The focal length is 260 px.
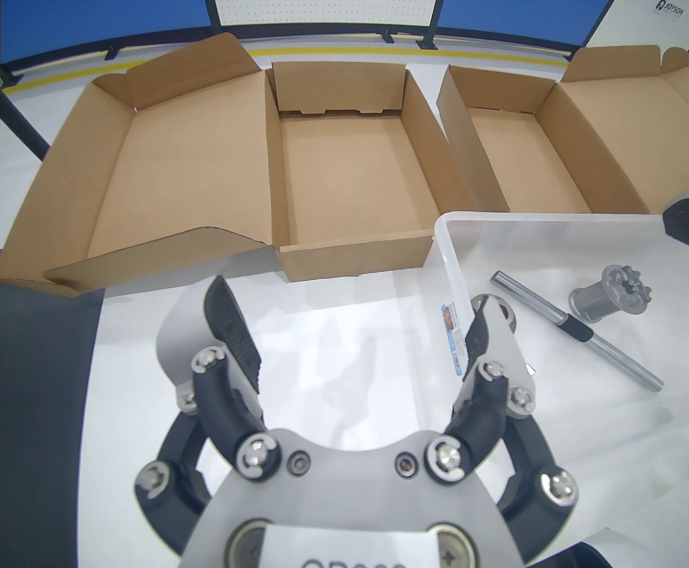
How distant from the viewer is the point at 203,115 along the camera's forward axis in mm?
314

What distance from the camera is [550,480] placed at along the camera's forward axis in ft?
0.205

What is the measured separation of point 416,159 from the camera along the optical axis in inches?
14.78

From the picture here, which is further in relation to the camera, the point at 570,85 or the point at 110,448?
the point at 570,85

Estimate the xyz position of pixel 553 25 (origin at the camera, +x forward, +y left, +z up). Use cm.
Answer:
(152.2, -146.8, 180.4)

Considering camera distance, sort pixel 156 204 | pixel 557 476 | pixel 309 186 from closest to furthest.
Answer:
pixel 557 476 < pixel 156 204 < pixel 309 186

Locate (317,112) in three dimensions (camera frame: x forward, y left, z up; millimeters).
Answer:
(392, 34, 272)

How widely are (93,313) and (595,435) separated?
0.536 meters

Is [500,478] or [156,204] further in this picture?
[156,204]

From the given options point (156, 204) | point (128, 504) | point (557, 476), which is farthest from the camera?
point (156, 204)

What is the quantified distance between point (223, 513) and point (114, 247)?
0.303 metres

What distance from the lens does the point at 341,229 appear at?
31.5 cm

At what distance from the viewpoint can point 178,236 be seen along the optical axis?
7.25 inches

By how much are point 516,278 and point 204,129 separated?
1.382 ft

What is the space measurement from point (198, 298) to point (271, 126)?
0.314 m

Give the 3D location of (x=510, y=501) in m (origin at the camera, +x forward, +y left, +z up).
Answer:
(0.066, -0.047, -0.059)

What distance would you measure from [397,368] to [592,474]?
21.7 centimetres

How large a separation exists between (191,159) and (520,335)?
418mm

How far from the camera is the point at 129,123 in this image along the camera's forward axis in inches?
13.21

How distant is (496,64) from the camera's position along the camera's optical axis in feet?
5.042

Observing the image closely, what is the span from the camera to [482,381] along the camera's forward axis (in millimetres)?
80

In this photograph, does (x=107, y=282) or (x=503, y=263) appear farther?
(x=503, y=263)

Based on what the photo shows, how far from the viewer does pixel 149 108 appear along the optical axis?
13.47 inches
